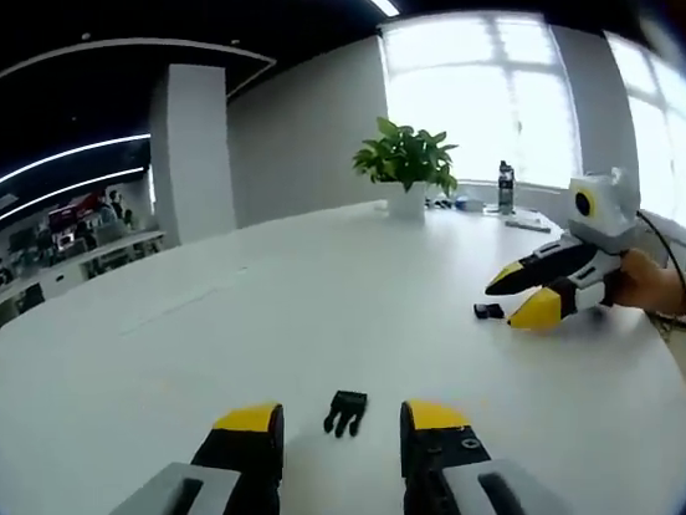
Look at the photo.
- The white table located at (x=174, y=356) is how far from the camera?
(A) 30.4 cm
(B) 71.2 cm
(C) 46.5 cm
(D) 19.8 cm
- (D) 19.8 cm
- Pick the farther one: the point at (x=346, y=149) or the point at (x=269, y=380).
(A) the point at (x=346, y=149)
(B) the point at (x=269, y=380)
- (A) the point at (x=346, y=149)
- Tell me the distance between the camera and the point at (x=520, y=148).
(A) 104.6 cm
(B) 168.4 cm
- (B) 168.4 cm
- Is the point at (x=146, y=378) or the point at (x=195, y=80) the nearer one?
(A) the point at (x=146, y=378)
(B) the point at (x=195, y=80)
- (A) the point at (x=146, y=378)
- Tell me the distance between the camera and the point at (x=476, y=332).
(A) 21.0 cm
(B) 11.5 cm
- (A) 21.0 cm
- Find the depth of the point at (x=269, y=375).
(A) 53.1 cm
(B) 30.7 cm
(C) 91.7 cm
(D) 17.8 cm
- (D) 17.8 cm
